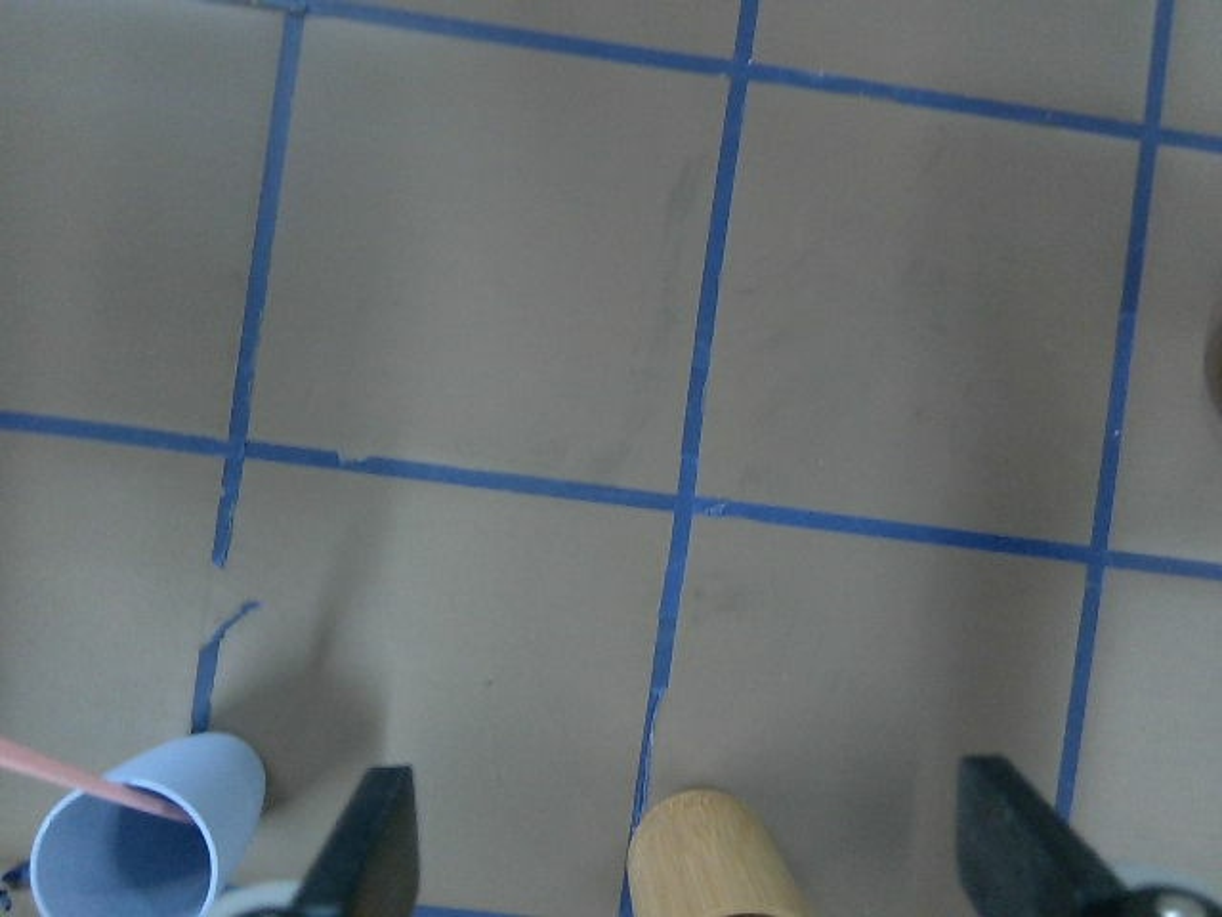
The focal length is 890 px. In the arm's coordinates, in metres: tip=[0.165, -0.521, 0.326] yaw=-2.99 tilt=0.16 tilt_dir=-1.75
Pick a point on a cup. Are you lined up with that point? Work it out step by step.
Cup: at (104, 858)
Spot straight below the gripper: (609, 590)
Offset right in the picture ≈ -0.245 m
Offset up in the picture ≈ -0.115 m
Picture right, in the arm's axes = (cos(yaw), sin(yaw)) = (cos(-2.99), sin(-2.99)) = (-0.989, -0.151)
Picture up, in the arm's axes = (-sin(yaw), cos(yaw)) = (0.151, -0.989)
Move = offset right × picture right + offset up × picture up = -0.245 × (-0.989, -0.151) + (-0.115) × (0.151, -0.989) = (0.225, 0.151) m
New position = tip + move = (0.165, -0.521) + (0.225, 0.151) = (0.390, -0.370) m
Distance to move = √(0.225² + 0.151²) = 0.271 m
Lined up (within 0.02 m)? 0.271 ≥ 0.02, so no
